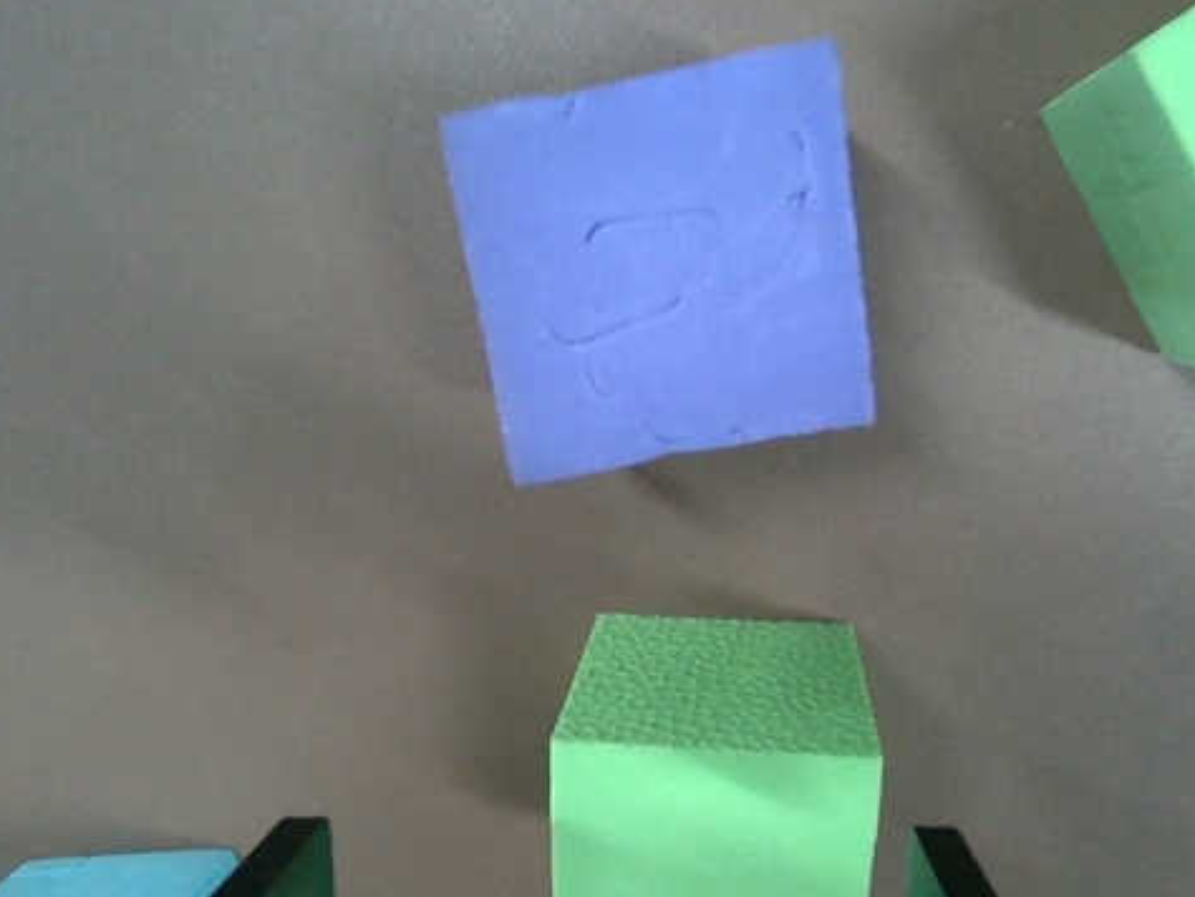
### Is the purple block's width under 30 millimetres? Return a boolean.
False

